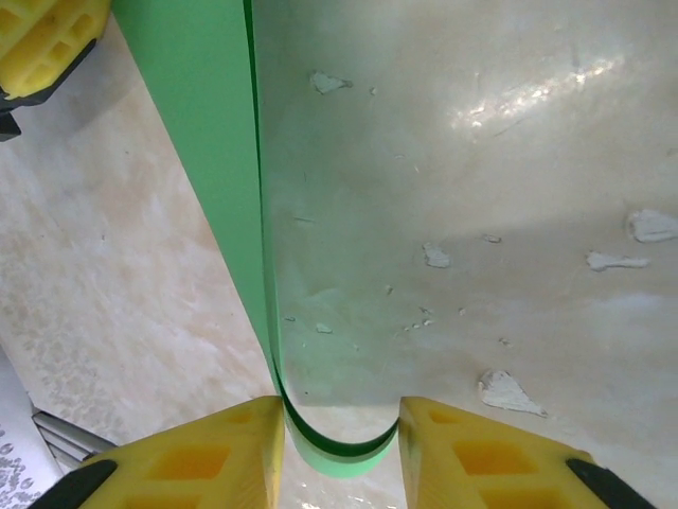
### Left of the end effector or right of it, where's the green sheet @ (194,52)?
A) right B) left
B

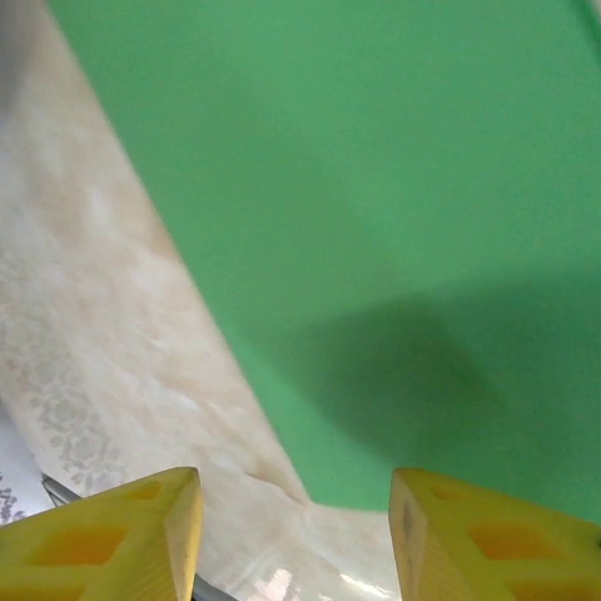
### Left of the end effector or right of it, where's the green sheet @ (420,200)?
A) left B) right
B

